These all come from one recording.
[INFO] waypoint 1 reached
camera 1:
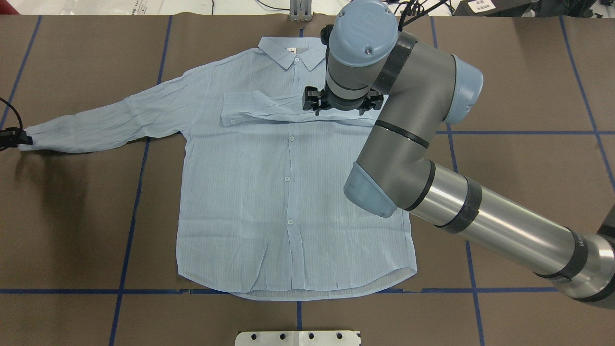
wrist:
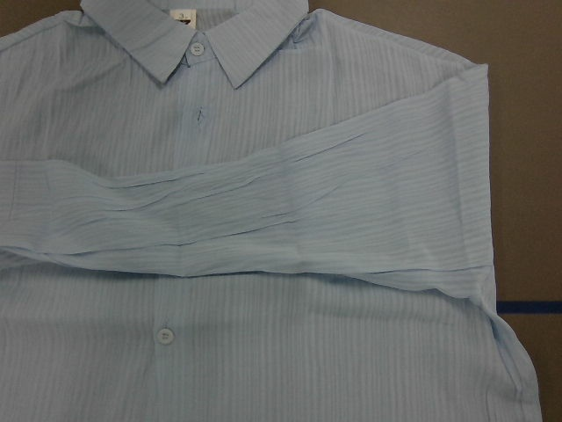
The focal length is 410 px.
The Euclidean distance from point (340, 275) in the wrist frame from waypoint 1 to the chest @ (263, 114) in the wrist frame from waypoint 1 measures 15.7 cm.
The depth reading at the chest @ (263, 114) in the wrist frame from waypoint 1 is 36.4 cm.
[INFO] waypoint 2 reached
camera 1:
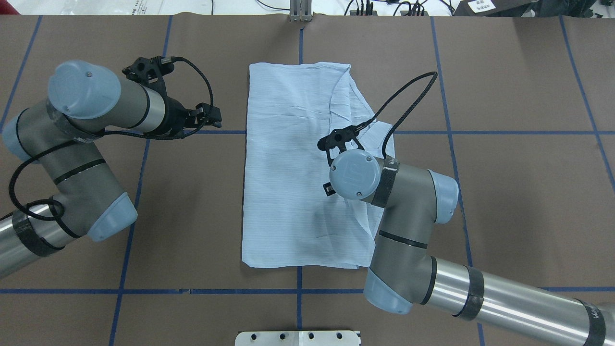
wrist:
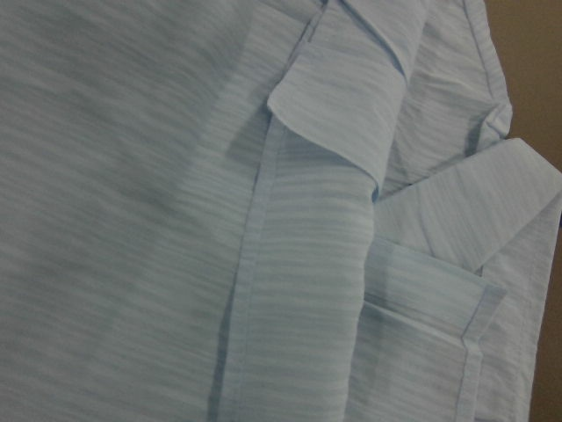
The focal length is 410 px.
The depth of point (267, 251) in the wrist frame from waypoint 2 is 17.5 cm.
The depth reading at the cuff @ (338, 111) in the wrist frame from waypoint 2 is 19.1 cm.
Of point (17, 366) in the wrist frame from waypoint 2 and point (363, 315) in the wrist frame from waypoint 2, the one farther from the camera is point (363, 315) in the wrist frame from waypoint 2.
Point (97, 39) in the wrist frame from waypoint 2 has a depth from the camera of 17.1 cm.
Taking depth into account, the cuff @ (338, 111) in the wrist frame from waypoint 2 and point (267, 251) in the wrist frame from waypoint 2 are 7.4 cm apart.
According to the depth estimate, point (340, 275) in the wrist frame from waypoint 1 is 32.0 cm from the camera.
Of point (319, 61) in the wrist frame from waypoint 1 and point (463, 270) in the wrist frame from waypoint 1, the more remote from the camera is point (319, 61) in the wrist frame from waypoint 1.
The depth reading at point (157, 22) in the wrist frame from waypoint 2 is 17.7 cm.
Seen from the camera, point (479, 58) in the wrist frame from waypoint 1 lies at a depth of 37.6 cm.
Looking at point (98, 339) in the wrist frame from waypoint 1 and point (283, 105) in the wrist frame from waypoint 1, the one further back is point (283, 105) in the wrist frame from waypoint 1.
